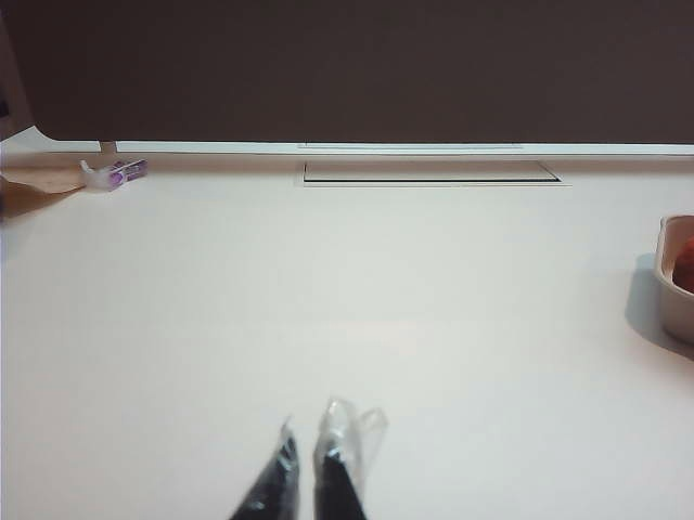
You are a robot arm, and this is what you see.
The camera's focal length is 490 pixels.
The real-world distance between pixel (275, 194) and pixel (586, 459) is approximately 48.2 cm.
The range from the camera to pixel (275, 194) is 65.2 cm.
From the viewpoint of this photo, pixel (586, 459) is 28.7 cm away.
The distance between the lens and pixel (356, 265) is 48.5 cm.
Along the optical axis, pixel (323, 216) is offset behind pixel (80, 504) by 33.4 cm.
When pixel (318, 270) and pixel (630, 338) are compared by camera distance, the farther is pixel (318, 270).
